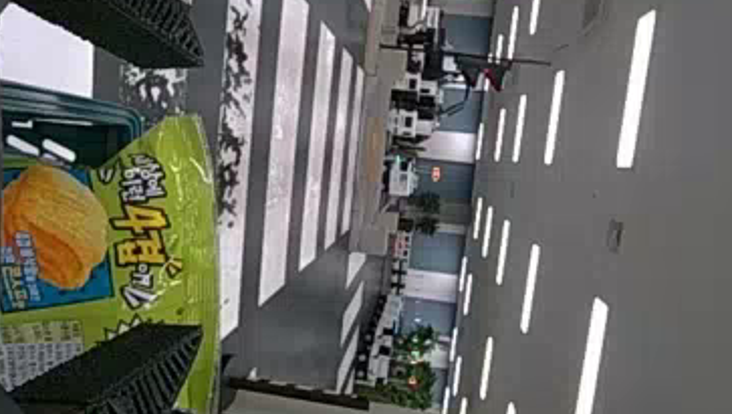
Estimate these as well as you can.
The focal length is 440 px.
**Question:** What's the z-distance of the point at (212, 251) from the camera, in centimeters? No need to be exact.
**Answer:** Approximately 25 centimeters.

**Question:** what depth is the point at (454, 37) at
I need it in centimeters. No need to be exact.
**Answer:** The camera is 1387 centimeters from the point at (454, 37).

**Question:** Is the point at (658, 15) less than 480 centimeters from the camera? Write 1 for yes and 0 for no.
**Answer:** 1

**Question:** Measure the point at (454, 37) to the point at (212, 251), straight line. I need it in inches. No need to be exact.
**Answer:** I'd say 590 inches.

